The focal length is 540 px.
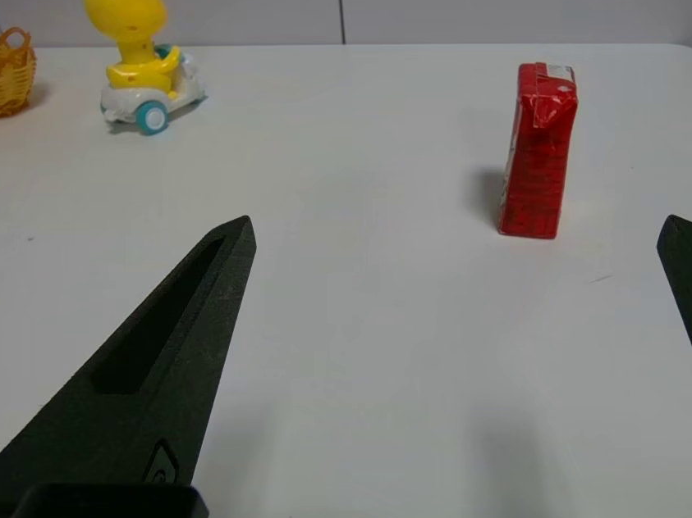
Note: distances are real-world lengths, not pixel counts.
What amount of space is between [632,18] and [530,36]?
120 mm

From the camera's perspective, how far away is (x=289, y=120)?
1.621 feet

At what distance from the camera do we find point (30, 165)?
458mm

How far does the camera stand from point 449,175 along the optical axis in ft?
1.300

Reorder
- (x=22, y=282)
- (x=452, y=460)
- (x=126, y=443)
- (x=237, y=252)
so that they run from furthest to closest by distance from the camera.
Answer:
(x=22, y=282)
(x=452, y=460)
(x=237, y=252)
(x=126, y=443)

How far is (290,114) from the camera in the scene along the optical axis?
0.504 meters

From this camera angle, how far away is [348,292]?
30.6cm

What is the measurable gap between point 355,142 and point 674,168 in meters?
0.254

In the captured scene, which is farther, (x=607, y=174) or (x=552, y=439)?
(x=607, y=174)

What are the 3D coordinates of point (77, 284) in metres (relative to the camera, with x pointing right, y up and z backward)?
(-0.156, -0.015, -0.333)

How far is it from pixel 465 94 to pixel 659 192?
0.219 m

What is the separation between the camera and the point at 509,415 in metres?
0.233

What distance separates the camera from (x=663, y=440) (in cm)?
21.4

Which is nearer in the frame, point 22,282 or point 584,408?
point 584,408

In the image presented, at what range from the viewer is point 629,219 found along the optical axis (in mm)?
337

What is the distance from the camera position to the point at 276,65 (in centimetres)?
61.1

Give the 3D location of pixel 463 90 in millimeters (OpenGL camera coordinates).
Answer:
(117, 168, -521)

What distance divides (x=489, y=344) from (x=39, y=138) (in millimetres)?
436

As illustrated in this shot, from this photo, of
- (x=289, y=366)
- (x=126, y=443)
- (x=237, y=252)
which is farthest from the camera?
(x=289, y=366)

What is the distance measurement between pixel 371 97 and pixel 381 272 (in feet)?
0.866

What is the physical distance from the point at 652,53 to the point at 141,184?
22.28 inches

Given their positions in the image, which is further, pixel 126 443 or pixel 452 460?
pixel 452 460

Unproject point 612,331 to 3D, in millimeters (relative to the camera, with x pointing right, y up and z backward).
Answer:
(139, -38, -264)
